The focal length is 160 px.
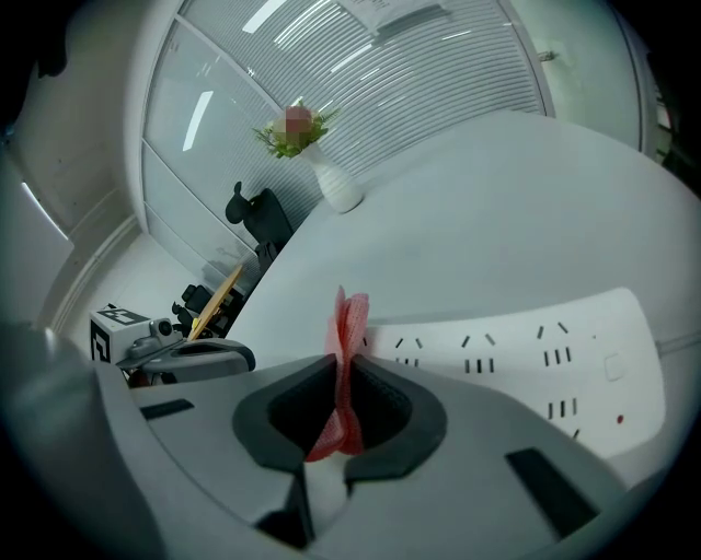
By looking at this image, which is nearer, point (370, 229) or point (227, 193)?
point (370, 229)

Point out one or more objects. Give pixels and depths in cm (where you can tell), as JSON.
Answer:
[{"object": "power strip", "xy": [525, 349]}, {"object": "cloth", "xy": [345, 362], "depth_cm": 9.9}]

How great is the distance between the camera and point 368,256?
0.829 feet

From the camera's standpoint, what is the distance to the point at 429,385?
63 millimetres

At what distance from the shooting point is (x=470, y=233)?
15.8cm

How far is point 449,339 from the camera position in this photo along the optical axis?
0.088 m

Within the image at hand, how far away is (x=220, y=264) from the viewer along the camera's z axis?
6.221ft

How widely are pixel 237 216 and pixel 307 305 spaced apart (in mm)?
1049

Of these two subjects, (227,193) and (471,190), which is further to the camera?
(227,193)

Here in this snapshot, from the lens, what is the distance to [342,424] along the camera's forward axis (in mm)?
89

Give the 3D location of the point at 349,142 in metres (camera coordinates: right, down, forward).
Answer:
(0.015, -0.620, 0.653)

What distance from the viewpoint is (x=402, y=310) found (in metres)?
0.159

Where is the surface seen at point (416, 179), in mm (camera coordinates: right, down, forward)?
(158, -215, 326)

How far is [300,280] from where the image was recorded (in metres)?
0.354

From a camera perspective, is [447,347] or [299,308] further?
[299,308]

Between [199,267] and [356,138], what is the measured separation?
2.952 meters

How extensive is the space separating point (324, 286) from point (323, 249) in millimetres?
134

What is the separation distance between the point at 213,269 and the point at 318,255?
2590 millimetres
